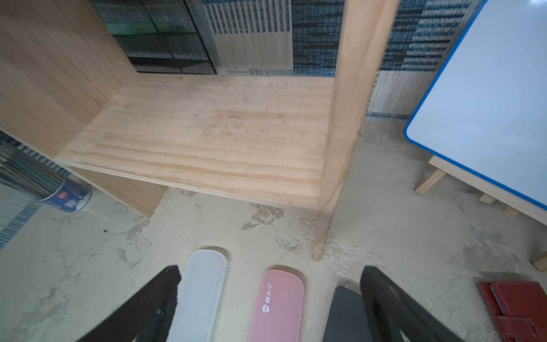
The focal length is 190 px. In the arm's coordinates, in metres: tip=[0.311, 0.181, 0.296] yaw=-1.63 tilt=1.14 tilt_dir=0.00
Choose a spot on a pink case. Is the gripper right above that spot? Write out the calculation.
Pink case: at (280, 298)
Going straight down, the gripper lands at: (293, 318)
Offset right in the image ≈ -0.022 m
Offset up in the image ≈ 0.025 m
Image right, in the arm's axes = (cos(yaw), sin(yaw)) = (cos(-1.63), sin(-1.63)) = (-0.059, -0.998)
Image up, in the arm's axes = (-sin(yaw), cos(yaw)) = (0.998, -0.059)
Move = offset right · image right + offset up · image up = -0.022 · (-0.059, -0.998) + 0.025 · (0.998, -0.059) = (0.026, 0.020) m
New position = tip + move = (0.311, 0.181) + (0.026, 0.020) = (0.337, 0.201) m
Length of the move = √(0.026² + 0.020²) = 0.033 m
Lined up (within 0.02 m)? 0.033 ≥ 0.02, so no
